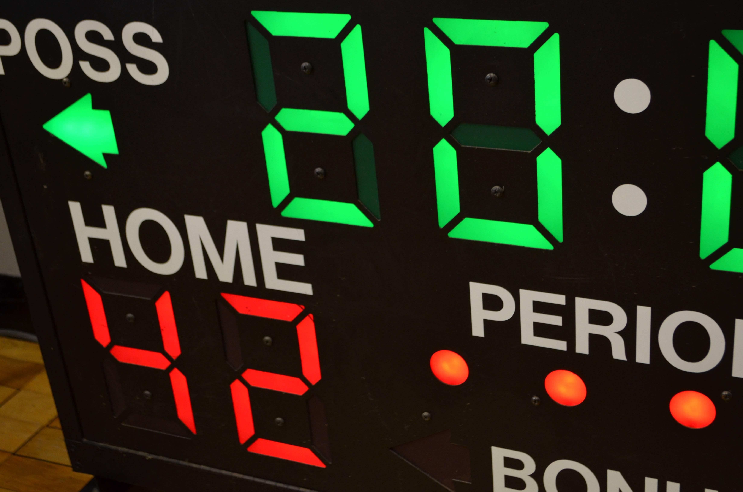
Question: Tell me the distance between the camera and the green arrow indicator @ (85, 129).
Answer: Approximately 1.065 m

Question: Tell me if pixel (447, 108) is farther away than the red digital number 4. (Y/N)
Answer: N

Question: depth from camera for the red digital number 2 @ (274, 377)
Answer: Approximately 1.104 m

